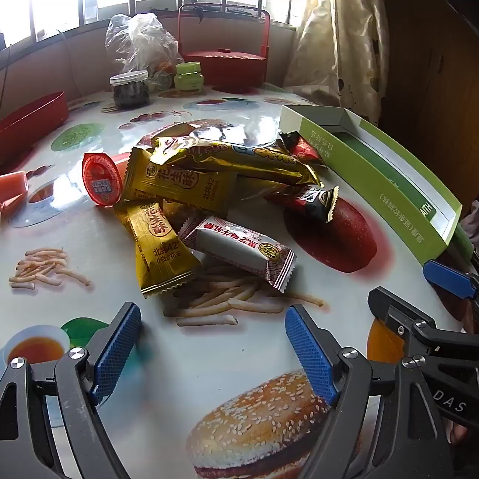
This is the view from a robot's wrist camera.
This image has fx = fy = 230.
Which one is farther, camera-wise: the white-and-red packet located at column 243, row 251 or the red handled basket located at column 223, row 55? red handled basket
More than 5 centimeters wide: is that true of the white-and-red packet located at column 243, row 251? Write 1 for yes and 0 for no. 0
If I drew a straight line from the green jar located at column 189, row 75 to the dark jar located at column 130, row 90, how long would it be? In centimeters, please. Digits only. 11.7
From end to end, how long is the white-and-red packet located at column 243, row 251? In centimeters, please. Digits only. 6.2
